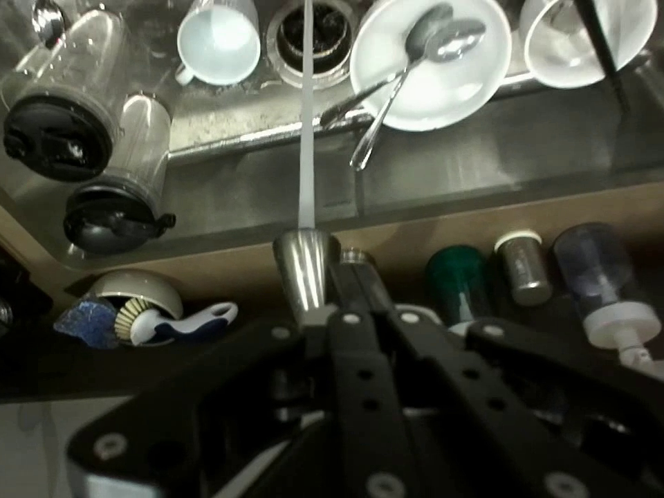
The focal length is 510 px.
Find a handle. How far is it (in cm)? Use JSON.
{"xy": [362, 153], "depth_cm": 62.3}
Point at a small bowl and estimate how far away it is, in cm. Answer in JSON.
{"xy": [448, 88], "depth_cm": 57.6}
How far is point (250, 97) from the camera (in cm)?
66.0
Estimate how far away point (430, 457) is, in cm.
8.5
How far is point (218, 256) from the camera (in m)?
0.616
